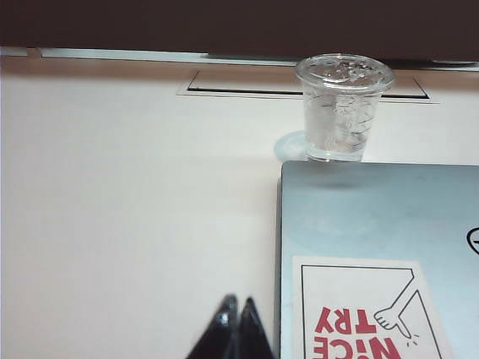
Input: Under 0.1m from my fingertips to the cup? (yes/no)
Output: no
